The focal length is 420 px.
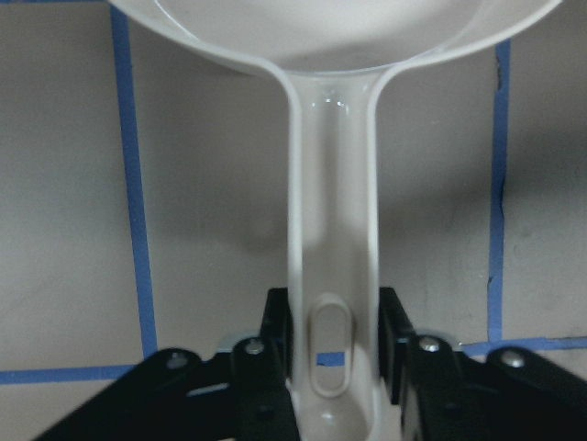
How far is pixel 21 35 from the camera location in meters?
0.27

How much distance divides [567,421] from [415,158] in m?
0.21

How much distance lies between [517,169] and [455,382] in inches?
9.43

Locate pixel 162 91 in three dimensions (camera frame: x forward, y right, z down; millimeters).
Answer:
(273, -87, -82)

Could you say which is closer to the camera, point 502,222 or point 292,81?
point 292,81

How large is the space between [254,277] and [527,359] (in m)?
0.20

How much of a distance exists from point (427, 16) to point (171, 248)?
202 millimetres

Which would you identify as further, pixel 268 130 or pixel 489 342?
pixel 489 342

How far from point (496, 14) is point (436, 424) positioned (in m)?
0.17

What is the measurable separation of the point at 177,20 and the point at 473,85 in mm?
196

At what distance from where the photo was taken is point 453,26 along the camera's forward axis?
7.53 inches

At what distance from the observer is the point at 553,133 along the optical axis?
0.947 feet

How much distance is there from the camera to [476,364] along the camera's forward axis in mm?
107

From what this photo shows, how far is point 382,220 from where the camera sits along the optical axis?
0.942 ft

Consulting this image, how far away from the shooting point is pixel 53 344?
283 millimetres

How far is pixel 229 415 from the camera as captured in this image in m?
0.10

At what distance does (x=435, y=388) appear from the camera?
3.55 inches

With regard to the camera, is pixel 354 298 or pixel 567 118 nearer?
pixel 354 298

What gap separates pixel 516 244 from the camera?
29.4cm

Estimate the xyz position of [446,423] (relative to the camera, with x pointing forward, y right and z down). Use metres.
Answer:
(0.080, 0.028, 0.038)

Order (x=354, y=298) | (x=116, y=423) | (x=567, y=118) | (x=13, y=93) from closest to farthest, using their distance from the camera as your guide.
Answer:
(x=116, y=423) < (x=354, y=298) < (x=13, y=93) < (x=567, y=118)

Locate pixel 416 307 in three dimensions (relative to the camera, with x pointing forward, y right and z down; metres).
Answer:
(0.294, 0.083, 0.061)

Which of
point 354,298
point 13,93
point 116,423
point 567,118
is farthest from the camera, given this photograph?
point 567,118
